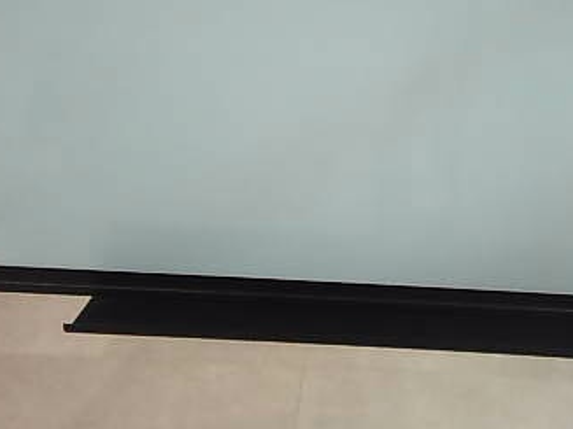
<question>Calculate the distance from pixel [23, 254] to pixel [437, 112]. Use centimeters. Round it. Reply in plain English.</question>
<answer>The straight-line distance between pixel [23, 254] and pixel [437, 112] is 34 cm.</answer>
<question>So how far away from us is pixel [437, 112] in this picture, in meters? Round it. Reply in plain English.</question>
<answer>The range from the camera to pixel [437, 112] is 0.52 m.</answer>
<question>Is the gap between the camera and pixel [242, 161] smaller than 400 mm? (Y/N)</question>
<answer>N</answer>
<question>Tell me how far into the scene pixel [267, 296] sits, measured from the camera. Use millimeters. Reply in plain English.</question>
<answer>Pixel [267, 296] has a depth from the camera of 606 mm.</answer>
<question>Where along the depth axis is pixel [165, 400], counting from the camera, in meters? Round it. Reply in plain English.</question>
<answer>In this image, the depth of pixel [165, 400] is roughly 0.53 m.</answer>
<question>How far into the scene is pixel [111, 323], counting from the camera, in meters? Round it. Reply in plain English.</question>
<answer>In camera coordinates, pixel [111, 323] has a depth of 0.59 m.</answer>
